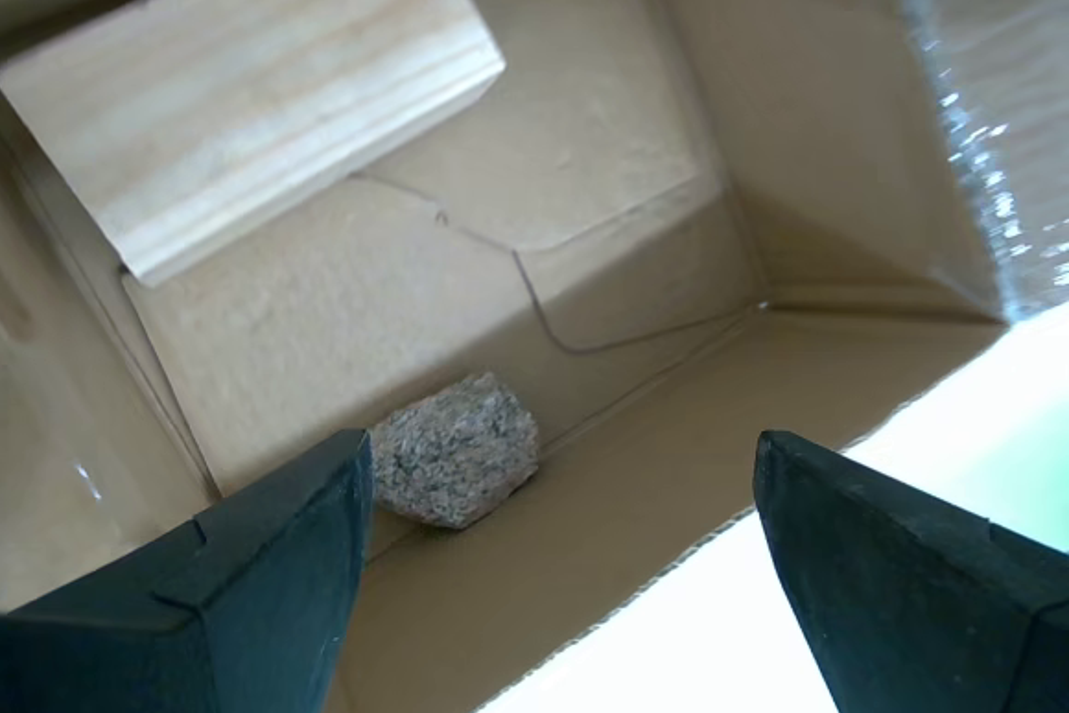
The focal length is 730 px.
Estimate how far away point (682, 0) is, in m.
0.269
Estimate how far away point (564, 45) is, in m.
0.267
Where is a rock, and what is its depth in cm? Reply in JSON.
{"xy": [452, 454], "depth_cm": 24.0}
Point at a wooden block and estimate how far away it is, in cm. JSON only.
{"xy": [194, 113], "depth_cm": 19.2}
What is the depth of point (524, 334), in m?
0.271
